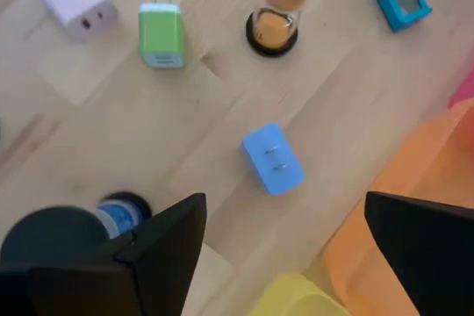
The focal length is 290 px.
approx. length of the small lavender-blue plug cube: 0.047 m
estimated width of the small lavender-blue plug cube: 0.030 m
